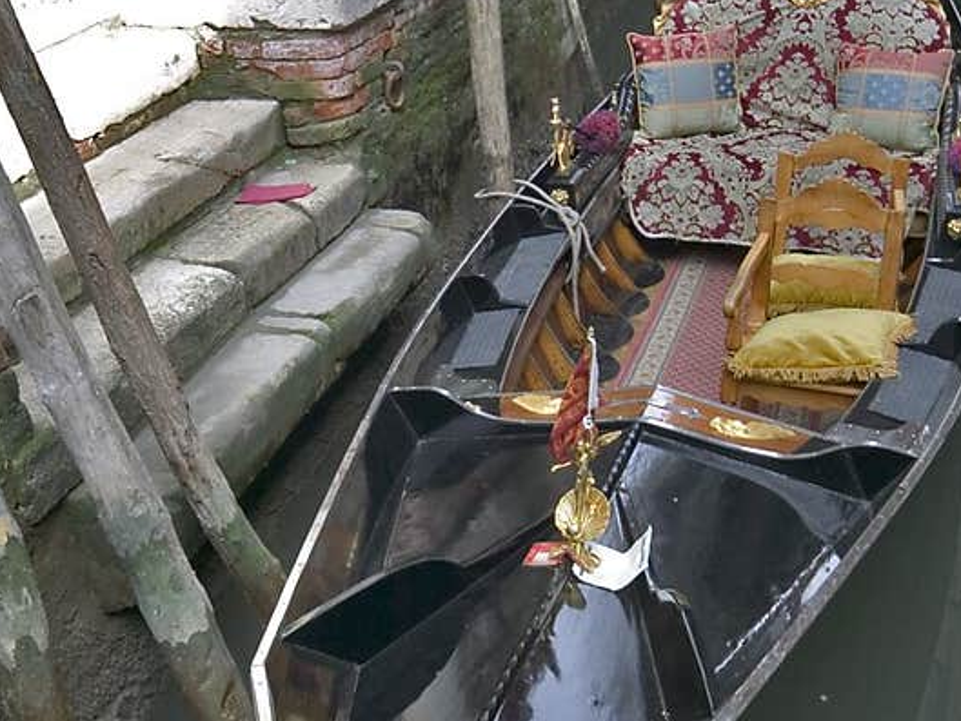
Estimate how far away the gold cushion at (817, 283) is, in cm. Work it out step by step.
Edge pixels: (769, 283), (881, 283)
Physical size ~ 29.1 cm
Size in the image = 881 - 769 = 112 px
Focal length ~ 1550 px
Distance from the camera = focal length * physical size / size in the image = 1550 * 29.1 / 112 = 402.7 cm
